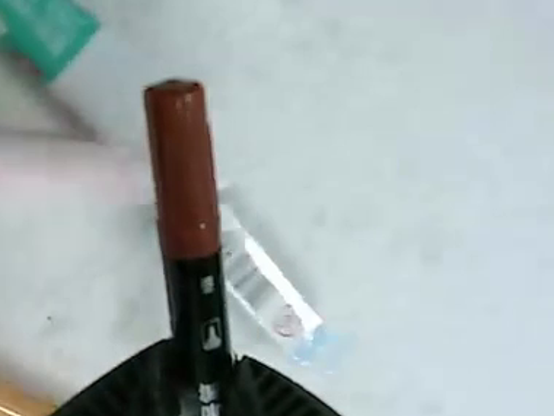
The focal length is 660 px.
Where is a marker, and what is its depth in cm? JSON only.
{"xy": [175, 107], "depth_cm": 10.7}
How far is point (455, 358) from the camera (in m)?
0.250
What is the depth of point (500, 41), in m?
0.221
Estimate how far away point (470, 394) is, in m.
0.257
